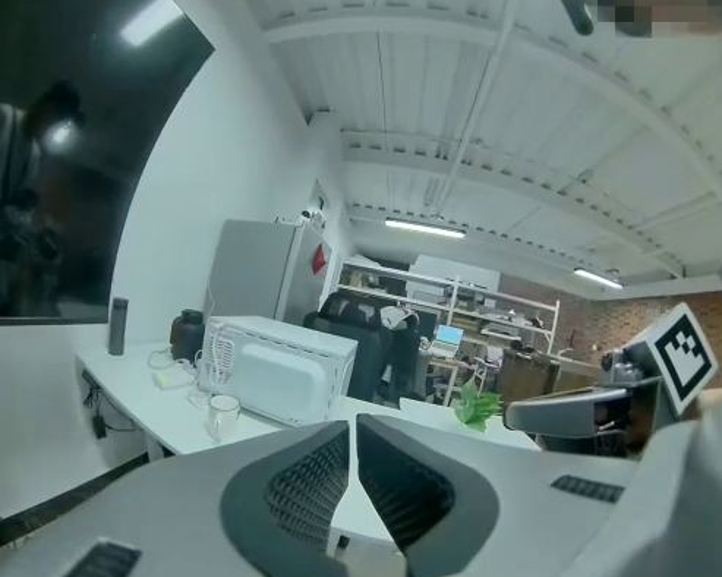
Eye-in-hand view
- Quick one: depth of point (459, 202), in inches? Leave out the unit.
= 118
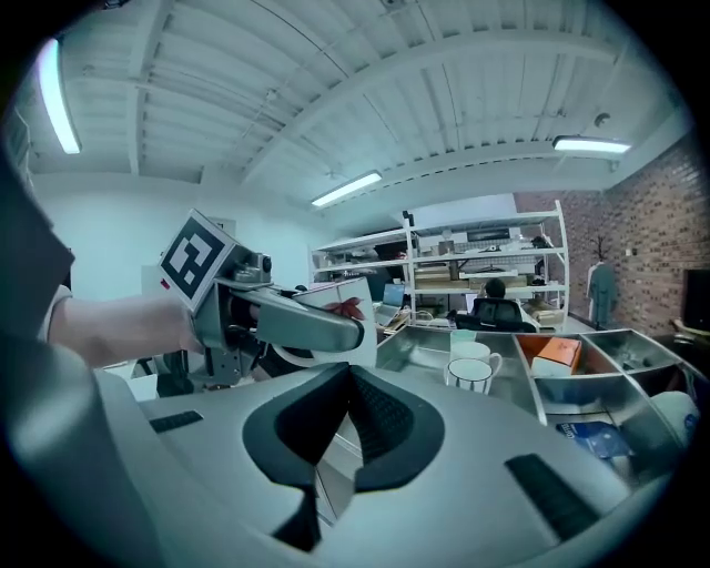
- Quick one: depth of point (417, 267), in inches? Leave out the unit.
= 86
